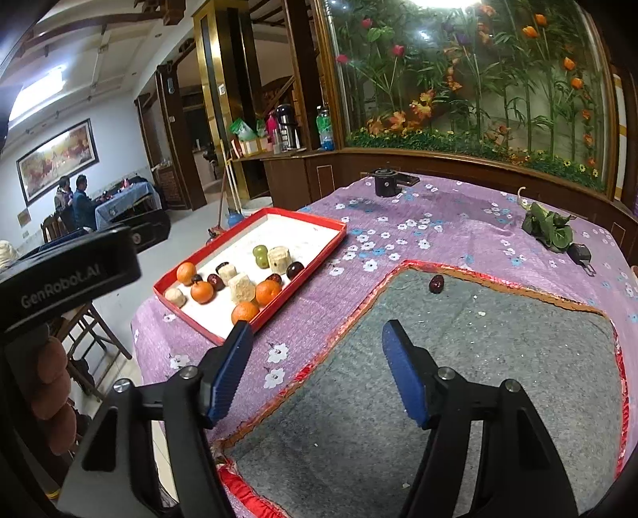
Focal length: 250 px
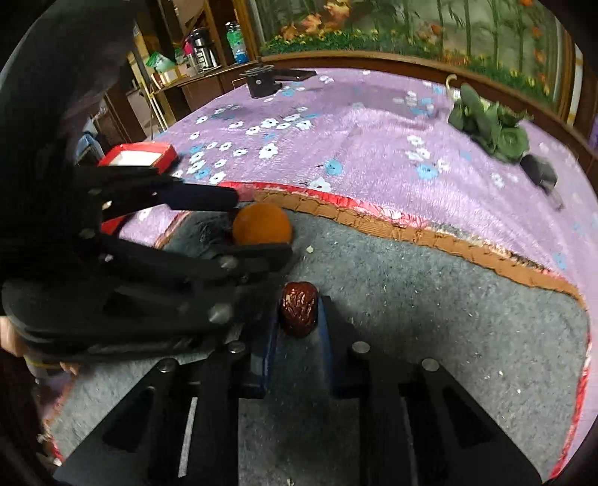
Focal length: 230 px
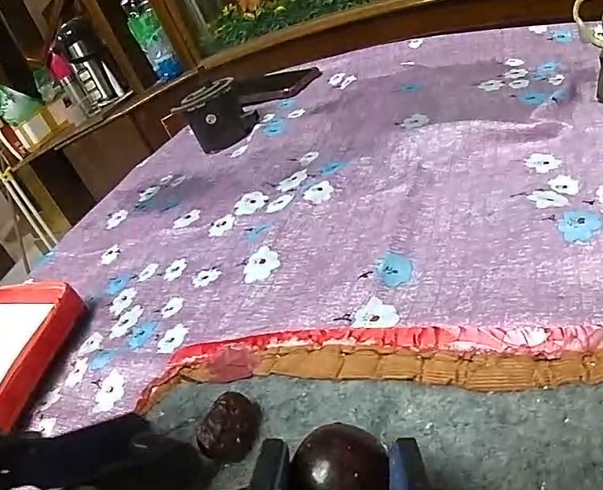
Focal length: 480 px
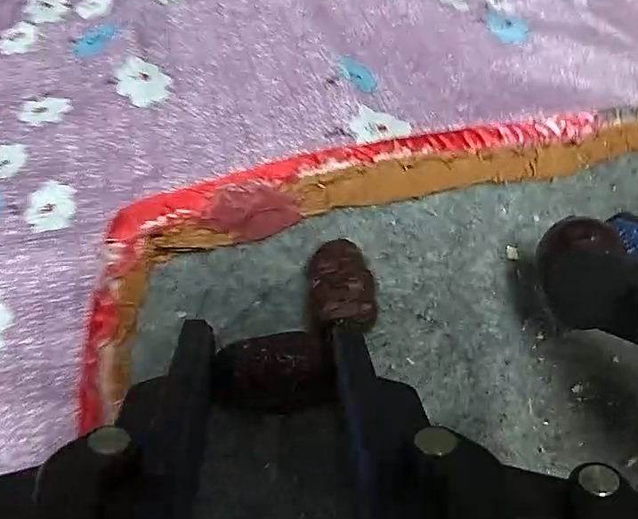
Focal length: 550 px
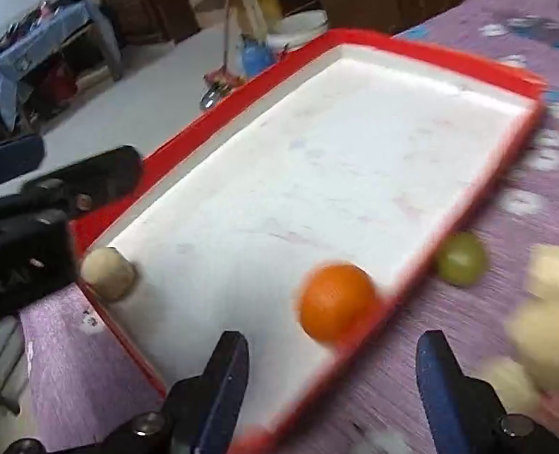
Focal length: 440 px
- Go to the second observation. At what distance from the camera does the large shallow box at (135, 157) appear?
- Approx. 31.0 centimeters
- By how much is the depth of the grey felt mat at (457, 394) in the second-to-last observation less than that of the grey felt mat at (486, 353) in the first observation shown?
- 5.9 centimeters
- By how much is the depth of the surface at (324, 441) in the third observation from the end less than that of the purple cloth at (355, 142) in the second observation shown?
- 11.0 centimeters
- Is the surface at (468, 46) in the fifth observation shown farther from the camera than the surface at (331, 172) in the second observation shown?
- Yes
